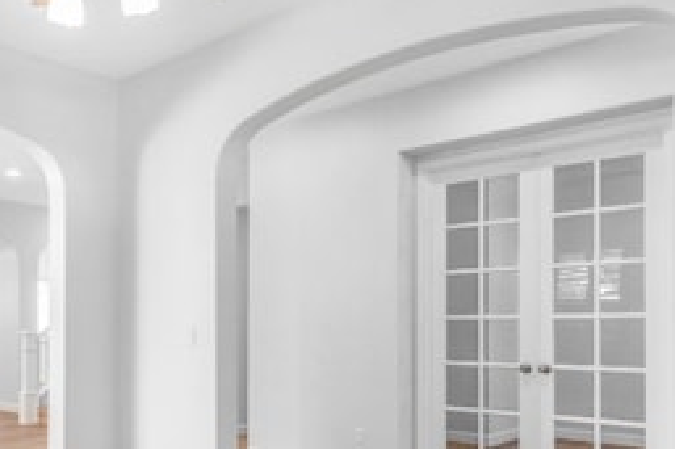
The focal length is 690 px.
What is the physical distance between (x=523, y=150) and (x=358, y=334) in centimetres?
177

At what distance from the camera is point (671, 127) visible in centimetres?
509

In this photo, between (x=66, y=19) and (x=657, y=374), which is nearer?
(x=66, y=19)

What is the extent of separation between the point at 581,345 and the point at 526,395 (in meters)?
0.50

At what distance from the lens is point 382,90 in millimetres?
5744

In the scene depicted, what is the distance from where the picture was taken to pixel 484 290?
5.65 metres

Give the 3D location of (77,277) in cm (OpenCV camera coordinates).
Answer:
(-181, 35, 451)

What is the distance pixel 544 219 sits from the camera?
5440 mm

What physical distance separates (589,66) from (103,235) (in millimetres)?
3322

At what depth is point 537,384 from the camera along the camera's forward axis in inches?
209

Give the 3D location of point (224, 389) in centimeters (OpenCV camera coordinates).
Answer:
(-73, 106, 426)

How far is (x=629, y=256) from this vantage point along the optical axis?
17.1 ft

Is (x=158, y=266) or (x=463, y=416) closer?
(x=158, y=266)

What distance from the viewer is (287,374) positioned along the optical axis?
599 cm

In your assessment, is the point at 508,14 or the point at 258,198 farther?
the point at 258,198

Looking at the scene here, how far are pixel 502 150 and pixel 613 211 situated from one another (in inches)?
33.5

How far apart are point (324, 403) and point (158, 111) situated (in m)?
2.72

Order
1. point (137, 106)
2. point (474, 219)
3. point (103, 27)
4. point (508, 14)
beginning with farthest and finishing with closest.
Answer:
1. point (474, 219)
2. point (137, 106)
3. point (103, 27)
4. point (508, 14)

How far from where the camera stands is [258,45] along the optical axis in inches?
171

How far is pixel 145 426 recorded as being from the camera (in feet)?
14.8

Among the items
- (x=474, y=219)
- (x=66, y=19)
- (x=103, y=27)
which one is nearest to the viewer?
(x=66, y=19)

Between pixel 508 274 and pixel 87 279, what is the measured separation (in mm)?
3096

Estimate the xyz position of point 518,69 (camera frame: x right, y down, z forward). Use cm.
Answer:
(111, -98, 531)
